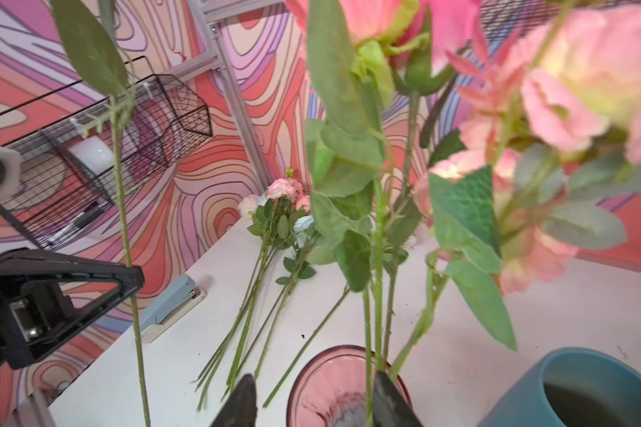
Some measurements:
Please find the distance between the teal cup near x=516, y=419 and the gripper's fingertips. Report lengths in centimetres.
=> The gap between the jaw tips and the teal cup near x=516, y=419 is about 22.6 cm.
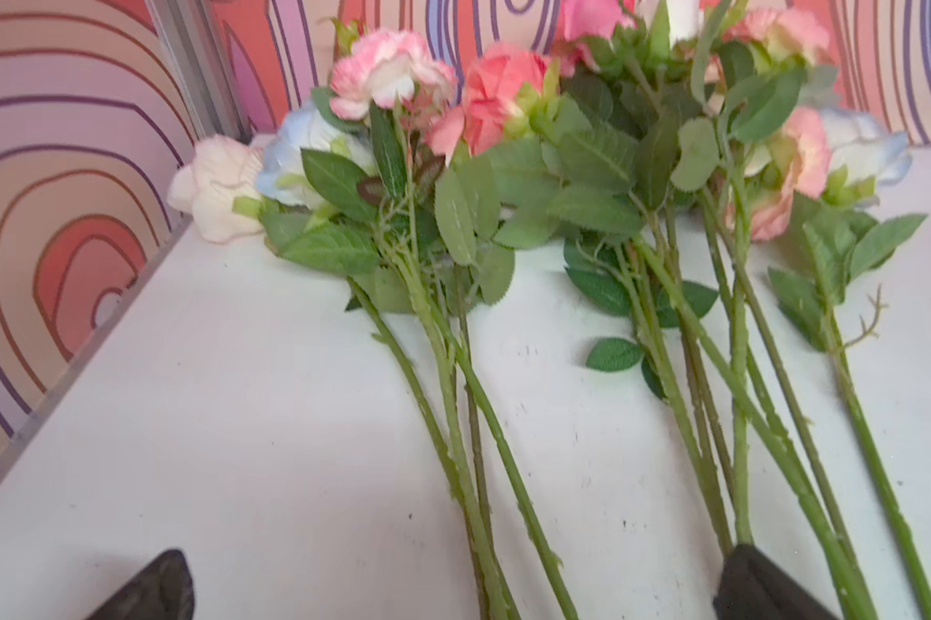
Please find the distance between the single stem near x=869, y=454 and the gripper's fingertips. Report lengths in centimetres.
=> The gap between the jaw tips and the single stem near x=869, y=454 is about 23.3 cm.
